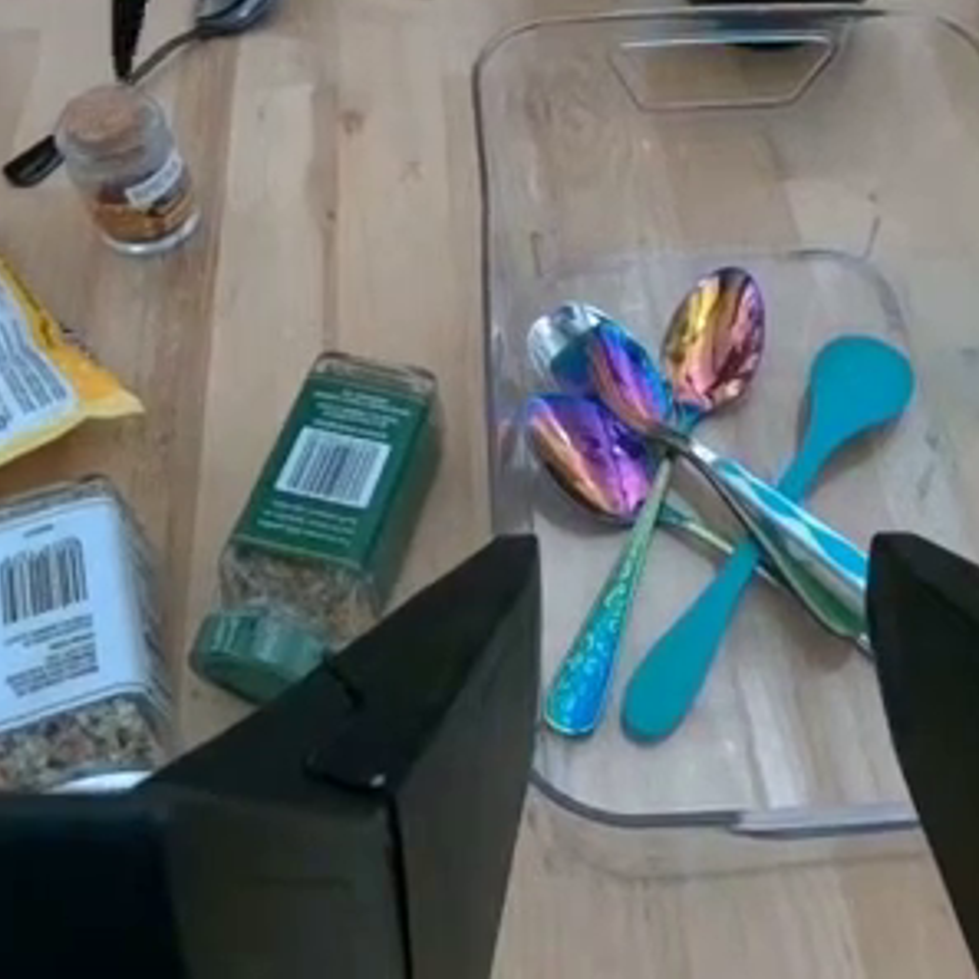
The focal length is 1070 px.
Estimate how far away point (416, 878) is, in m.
0.061
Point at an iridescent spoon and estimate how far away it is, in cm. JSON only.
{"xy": [713, 331], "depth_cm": 38.0}
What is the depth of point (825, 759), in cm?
31.5
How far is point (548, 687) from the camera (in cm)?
32.8
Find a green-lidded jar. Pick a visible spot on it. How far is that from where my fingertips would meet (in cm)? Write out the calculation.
Where the fingertips would meet: pixel (702, 573), depth ≈ 10.9 cm
Green-lidded jar: pixel (311, 562), depth ≈ 30.4 cm
Ahead = object depth − fingertip depth = 30.4 − 10.9 = 19.5 cm
Right of the fingertips ≈ -9.2 cm
Down from the fingertips ≈ 3.0 cm
Distance = √(ahead² + right² + down²) = √(19.5² + (-9.2)² + 3.0²) = 21.8 cm
